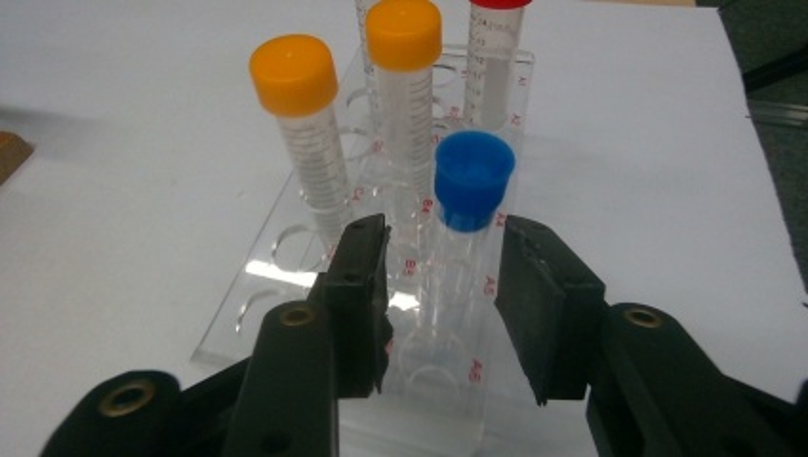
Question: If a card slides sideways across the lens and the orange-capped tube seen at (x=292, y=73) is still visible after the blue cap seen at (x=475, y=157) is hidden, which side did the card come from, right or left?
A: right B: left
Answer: A

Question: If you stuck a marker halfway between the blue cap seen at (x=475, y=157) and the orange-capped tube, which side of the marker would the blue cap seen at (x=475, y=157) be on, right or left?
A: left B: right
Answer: B

